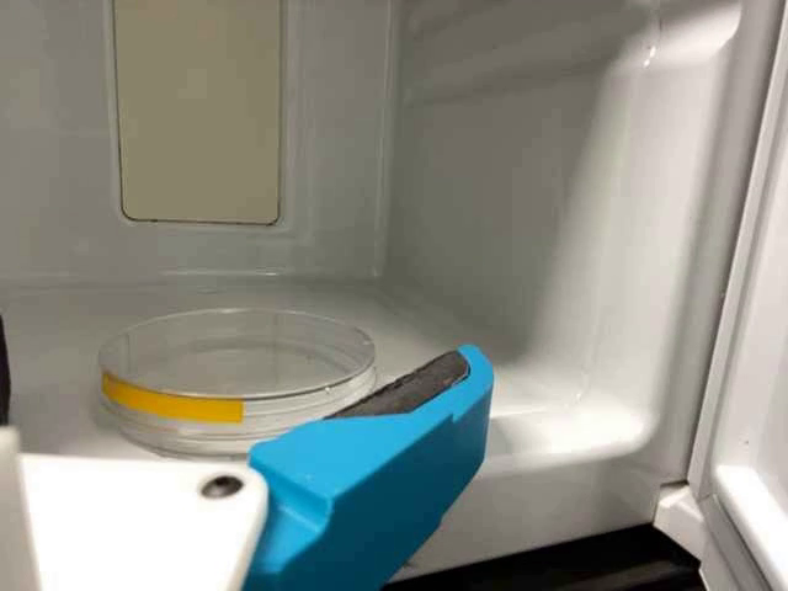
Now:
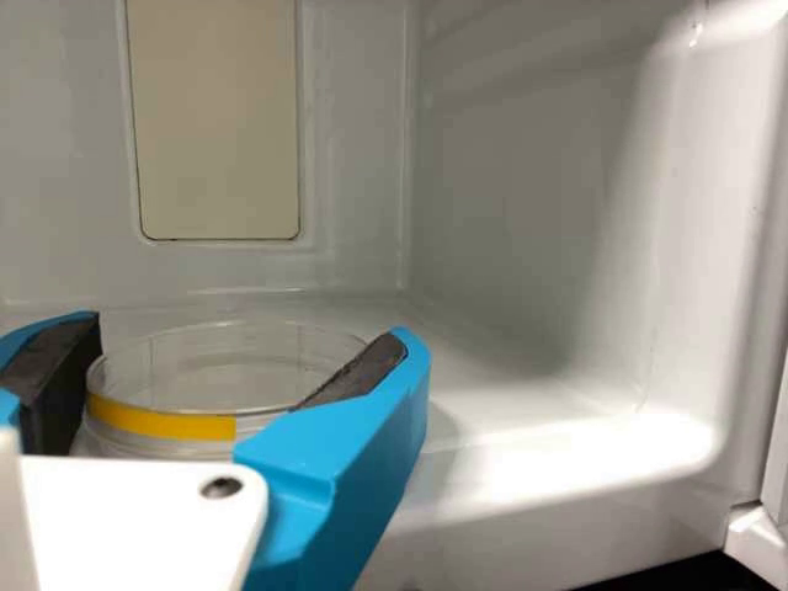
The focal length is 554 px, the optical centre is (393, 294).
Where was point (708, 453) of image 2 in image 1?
[643, 436]
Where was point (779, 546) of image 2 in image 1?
[700, 520]
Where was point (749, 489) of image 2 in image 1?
[677, 469]
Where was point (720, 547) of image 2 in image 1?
[650, 520]
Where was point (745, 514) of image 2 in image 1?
[673, 491]
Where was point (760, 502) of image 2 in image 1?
[686, 482]
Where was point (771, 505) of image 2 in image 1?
[695, 483]
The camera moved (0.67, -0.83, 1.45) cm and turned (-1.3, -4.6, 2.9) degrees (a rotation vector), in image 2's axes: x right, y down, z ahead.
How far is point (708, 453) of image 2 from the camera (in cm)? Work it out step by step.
In image 1: (643, 436)
Lens distortion: small
Without the rotation = (643, 436) rotated by (1.3, 4.6, -2.9) degrees = (704, 414)
Parallax in y = 414 - 453 = -39 px
Pixels from centre = 414 - 294 = 120 px
Depth = (focal length · move down - pixels from centre · move ahead) / parallax = (554 · (-0.83) - 120 · 1.45) / (-39) = (-459.82 - 174) / (-39) = -633.82 / (-39) = 16.3 cm
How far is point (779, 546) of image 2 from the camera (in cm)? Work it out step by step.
In image 1: (700, 520)
Lens distortion: small
Without the rotation = (700, 520) rotated by (1.3, 4.6, -2.9) degrees = (769, 499)
Parallax in y = 499 - 546 = -47 px
Pixels from centre = 499 - 294 = 205 px
Depth = (focal length · move down - pixels from centre · move ahead) / parallax = (554 · (-0.83) - 205 · 1.45) / (-47) = (-459.82 - 297.25) / (-47) = -757.07 / (-47) = 16.1 cm
